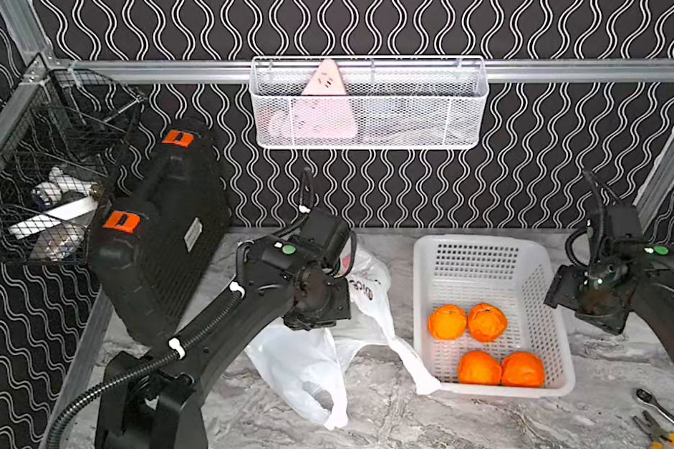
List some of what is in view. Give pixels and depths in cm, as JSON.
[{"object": "black tool case", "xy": [152, 253], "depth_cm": 89.8}, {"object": "white rolls in wire basket", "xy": [66, 203], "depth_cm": 76.4}, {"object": "pink triangle item", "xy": [324, 110], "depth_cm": 88.0}]
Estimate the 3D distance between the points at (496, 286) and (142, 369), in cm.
80.6
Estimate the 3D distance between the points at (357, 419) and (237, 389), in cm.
22.6
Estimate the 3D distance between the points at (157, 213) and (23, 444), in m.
0.45
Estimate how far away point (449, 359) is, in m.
1.01
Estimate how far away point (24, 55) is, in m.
0.91
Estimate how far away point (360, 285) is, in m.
0.90
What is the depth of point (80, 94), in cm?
99.9
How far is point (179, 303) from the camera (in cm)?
103.7
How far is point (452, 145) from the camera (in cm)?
93.2
